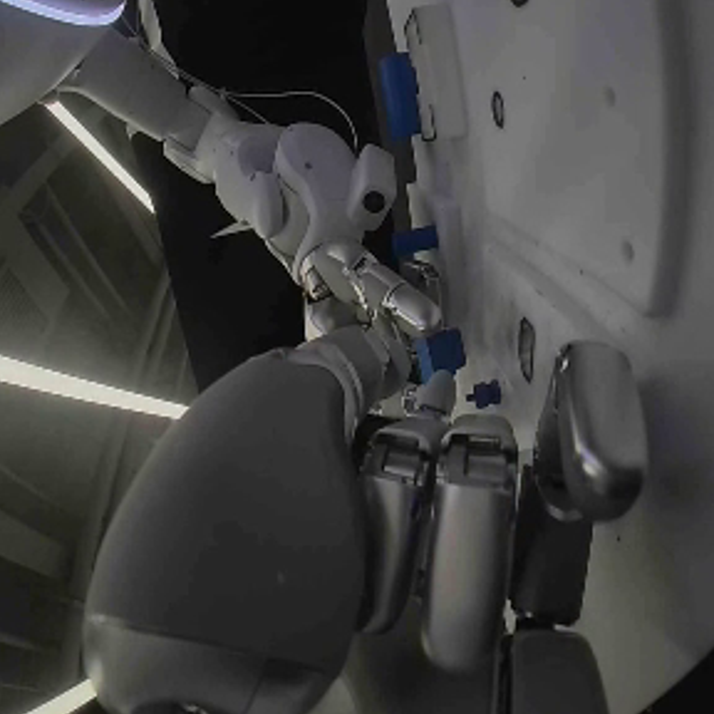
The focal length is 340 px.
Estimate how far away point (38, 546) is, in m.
1.789
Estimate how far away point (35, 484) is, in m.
1.801
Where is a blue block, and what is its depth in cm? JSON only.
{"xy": [397, 80], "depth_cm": 21.0}
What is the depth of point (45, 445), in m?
1.873
